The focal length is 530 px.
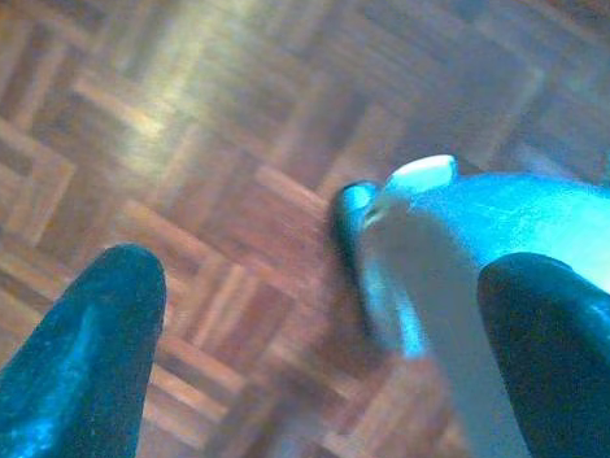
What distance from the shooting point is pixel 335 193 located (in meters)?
0.646

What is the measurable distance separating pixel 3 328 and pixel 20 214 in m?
0.163

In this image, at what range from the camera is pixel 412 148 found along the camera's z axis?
25.28 inches

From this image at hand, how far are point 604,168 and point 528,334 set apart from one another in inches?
24.96

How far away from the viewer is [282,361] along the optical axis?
684mm

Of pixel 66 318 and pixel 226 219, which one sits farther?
pixel 226 219

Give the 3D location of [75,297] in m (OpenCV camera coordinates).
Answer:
(-0.033, 0.010, 0.073)

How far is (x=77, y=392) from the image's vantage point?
0.058 m

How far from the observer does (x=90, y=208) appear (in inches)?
26.10

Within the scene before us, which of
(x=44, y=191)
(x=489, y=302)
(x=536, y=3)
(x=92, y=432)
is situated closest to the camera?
(x=92, y=432)

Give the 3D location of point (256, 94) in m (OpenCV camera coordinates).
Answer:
(-0.060, -0.163, 0.638)

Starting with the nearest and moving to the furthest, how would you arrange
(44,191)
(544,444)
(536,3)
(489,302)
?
1. (544,444)
2. (489,302)
3. (536,3)
4. (44,191)

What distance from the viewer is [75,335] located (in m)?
0.064

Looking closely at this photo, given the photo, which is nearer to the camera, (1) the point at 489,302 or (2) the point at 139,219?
(1) the point at 489,302

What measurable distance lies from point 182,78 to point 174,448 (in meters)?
0.499

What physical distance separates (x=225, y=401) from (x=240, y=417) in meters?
0.030

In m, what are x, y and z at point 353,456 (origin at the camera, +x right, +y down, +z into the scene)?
(0.066, 0.309, 0.701)

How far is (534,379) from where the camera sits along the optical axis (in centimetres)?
8.4

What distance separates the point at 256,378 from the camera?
689 millimetres

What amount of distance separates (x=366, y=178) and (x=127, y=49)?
0.334 meters

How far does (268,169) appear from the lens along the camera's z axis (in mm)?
647

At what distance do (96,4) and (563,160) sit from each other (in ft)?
1.950

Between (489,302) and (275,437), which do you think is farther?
(275,437)
